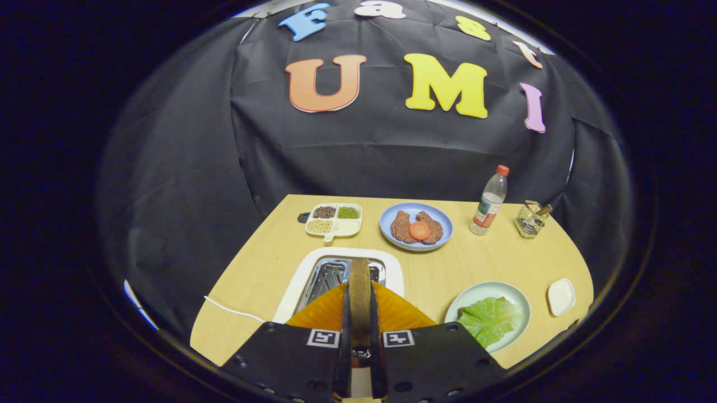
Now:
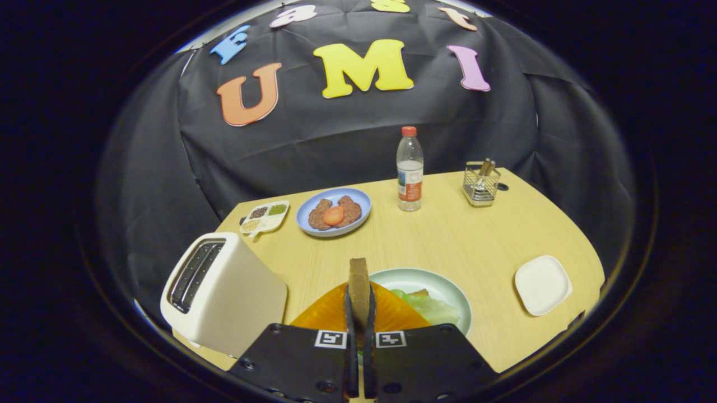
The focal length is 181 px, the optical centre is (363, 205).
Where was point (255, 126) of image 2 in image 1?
[325, 117]
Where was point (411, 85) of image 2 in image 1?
[485, 115]
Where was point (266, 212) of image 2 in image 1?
[335, 213]
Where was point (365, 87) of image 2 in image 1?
[446, 107]
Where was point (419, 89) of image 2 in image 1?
[491, 120]
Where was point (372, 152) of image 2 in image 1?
[439, 171]
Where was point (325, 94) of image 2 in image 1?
[408, 103]
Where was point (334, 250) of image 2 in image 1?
[424, 264]
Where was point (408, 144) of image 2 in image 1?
[499, 180]
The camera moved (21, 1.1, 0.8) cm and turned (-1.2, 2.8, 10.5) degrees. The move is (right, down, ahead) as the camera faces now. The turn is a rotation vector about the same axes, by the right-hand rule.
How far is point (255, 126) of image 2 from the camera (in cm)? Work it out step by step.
Match in image 1: (325, 117)
Lens distortion: too large to triangulate
Depth ≈ 57.6 cm
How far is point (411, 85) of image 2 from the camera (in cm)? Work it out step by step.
Match in image 1: (485, 115)
Lens distortion: too large to triangulate
Depth ≈ 53.2 cm
